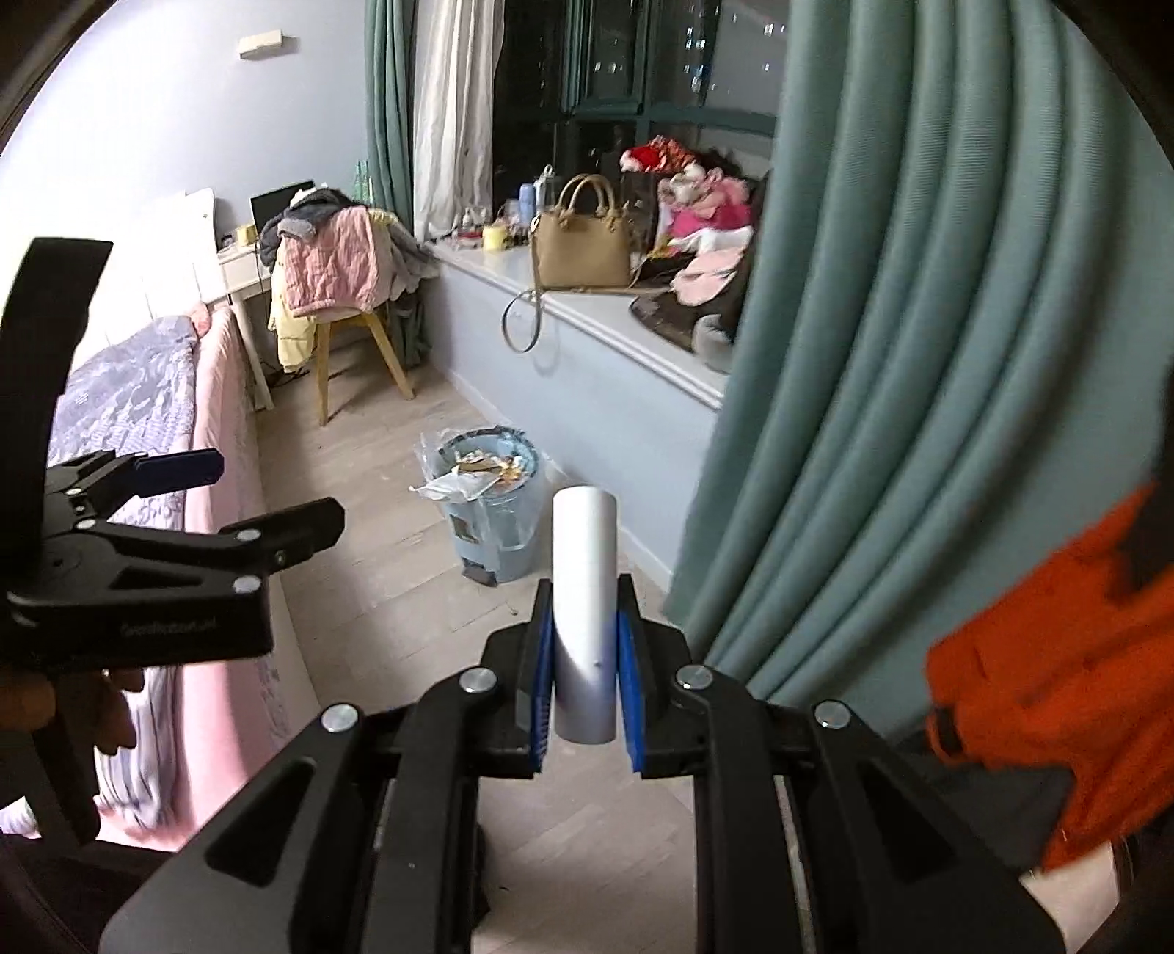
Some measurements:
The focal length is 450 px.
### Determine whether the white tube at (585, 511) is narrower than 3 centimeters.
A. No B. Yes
B

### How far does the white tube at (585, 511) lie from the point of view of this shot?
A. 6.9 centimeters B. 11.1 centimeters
B

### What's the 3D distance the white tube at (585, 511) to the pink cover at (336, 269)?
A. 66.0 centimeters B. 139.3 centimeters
B

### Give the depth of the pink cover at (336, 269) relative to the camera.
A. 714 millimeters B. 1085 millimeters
B

